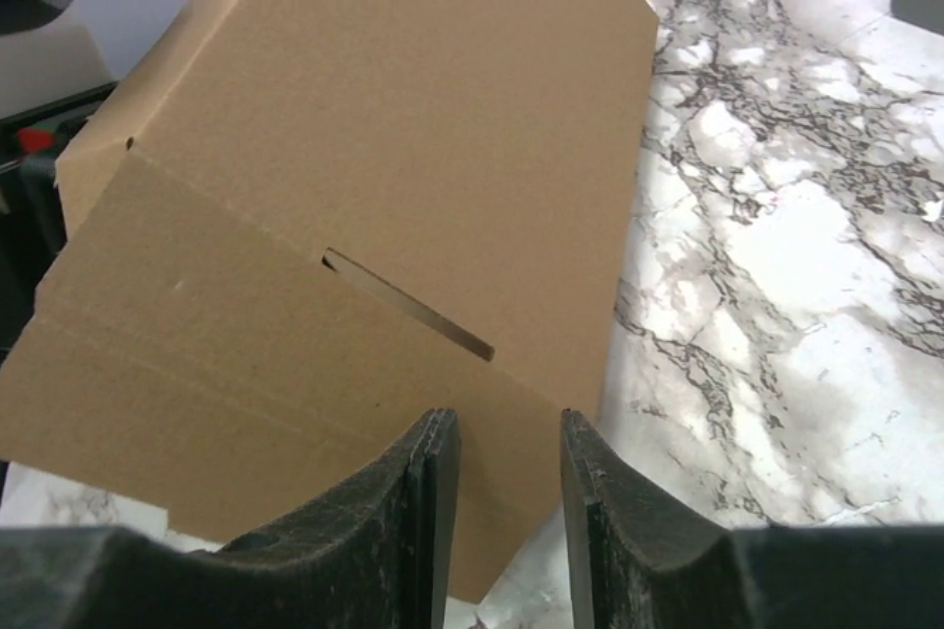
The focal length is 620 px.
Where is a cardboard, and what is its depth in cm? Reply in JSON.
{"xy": [347, 171], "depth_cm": 13.6}
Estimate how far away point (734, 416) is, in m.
0.186
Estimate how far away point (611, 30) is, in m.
0.252
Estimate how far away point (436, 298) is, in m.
0.146
